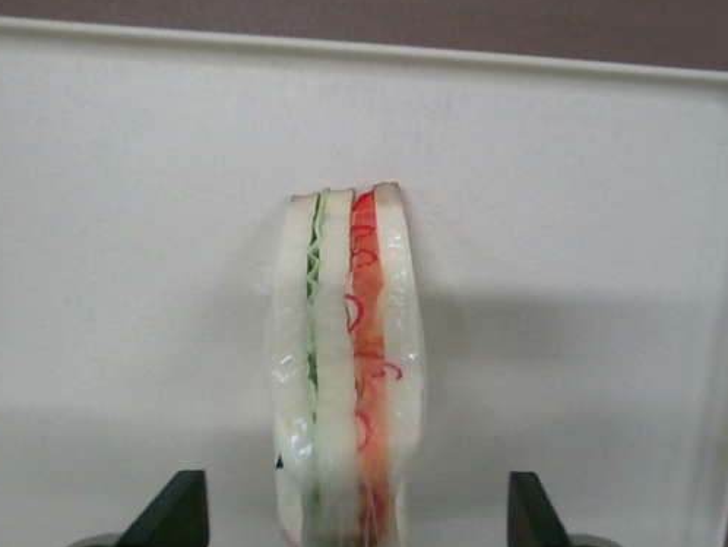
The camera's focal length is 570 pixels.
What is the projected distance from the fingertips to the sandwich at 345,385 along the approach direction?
19 mm
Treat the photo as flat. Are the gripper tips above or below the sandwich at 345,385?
below
